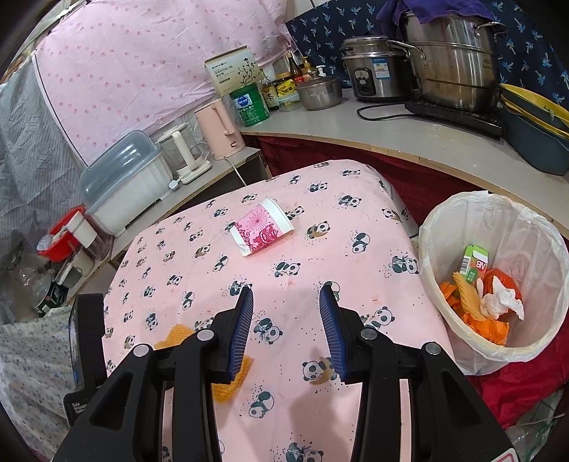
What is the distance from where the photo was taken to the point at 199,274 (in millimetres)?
351

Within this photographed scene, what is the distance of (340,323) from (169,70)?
1128mm

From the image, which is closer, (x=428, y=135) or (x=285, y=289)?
(x=285, y=289)

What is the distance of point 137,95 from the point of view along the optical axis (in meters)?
0.644

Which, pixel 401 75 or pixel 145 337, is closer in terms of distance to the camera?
pixel 145 337

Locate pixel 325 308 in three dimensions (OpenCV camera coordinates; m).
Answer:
(0.020, 0.034, 0.103)

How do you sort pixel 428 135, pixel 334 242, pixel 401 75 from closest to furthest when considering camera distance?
pixel 334 242, pixel 428 135, pixel 401 75

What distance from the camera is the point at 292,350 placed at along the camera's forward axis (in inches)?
8.31

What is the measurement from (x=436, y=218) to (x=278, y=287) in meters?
0.232

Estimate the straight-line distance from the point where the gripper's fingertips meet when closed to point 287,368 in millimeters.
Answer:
119

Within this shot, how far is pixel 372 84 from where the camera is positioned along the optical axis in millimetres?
559

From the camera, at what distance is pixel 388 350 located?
0.216ft

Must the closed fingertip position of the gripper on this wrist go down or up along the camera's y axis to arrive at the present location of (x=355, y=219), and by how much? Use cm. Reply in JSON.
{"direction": "up", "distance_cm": 6.5}

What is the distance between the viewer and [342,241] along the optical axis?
294 millimetres

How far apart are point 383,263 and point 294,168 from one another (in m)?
0.717

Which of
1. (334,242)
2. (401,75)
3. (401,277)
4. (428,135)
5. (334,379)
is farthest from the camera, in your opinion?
(401,75)

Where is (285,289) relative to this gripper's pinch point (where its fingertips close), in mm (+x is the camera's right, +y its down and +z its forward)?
(-1, 27, 142)

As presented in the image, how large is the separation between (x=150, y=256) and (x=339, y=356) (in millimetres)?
522

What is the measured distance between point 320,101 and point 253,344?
81.3 centimetres

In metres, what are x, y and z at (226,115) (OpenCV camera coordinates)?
(-0.223, -0.462, 0.710)

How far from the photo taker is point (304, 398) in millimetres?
170

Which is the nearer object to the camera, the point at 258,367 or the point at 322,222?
the point at 258,367

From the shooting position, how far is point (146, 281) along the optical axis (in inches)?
15.59

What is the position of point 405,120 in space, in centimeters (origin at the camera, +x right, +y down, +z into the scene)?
(31.3, -31.2, 45.6)

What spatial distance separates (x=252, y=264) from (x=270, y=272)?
0.122ft

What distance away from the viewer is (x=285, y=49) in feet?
3.118

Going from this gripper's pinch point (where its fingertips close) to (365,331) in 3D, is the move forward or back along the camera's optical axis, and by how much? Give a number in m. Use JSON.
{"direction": "back", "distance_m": 0.051}
